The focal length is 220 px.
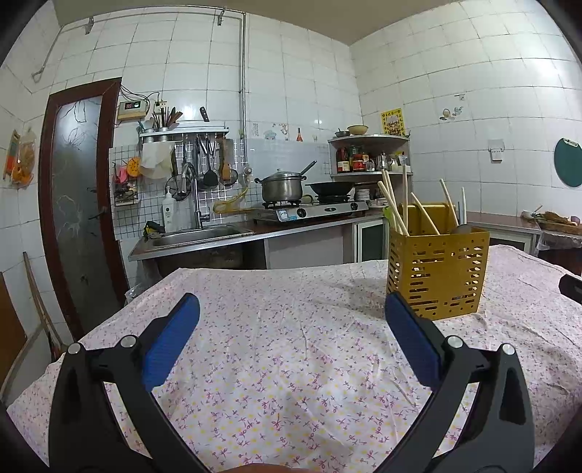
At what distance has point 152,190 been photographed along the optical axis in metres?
1.207

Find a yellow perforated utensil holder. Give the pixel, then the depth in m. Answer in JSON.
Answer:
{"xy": [437, 273], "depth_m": 0.250}

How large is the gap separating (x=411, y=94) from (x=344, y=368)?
86.65 inches

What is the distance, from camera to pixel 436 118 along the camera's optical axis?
1.418 m

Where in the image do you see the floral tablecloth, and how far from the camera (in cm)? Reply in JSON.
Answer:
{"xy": [291, 328], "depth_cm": 29.3}

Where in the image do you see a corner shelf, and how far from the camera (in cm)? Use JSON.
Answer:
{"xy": [371, 153], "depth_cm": 194.0}

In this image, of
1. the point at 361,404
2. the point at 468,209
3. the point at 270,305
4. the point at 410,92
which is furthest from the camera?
the point at 410,92

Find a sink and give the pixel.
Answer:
(196, 235)

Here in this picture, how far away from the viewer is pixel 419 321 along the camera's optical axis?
0.078m

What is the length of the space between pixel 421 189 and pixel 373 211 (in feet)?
1.926

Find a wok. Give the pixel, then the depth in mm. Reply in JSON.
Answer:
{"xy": [331, 187], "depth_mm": 1473}

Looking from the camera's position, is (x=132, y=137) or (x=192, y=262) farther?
(x=132, y=137)

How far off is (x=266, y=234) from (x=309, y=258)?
0.343 metres

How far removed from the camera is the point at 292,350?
245 millimetres

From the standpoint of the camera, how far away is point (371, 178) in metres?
1.996

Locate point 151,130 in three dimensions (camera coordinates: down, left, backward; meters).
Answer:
(-0.617, 0.841, -1.064)

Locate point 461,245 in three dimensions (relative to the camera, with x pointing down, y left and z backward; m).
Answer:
(0.018, -0.230, -0.239)

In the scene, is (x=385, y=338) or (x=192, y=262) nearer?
(x=385, y=338)

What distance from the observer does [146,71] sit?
3.313ft

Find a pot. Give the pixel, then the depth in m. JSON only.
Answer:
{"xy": [284, 187], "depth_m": 1.264}

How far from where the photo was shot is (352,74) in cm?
198.8

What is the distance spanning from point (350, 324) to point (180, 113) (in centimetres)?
144.6

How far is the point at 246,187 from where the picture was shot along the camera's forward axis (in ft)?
4.973
